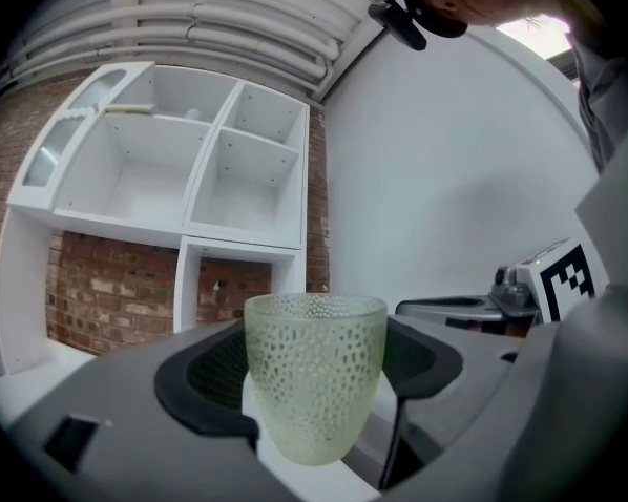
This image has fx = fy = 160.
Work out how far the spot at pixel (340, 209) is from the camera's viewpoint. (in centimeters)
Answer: 81.9
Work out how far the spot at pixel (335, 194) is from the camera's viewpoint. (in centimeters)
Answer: 87.2
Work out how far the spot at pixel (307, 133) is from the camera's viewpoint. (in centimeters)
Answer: 50.4
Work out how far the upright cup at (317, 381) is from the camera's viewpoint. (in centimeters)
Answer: 5.2
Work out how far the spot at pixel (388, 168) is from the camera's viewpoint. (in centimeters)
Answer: 58.1
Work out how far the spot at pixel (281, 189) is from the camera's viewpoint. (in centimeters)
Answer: 58.1
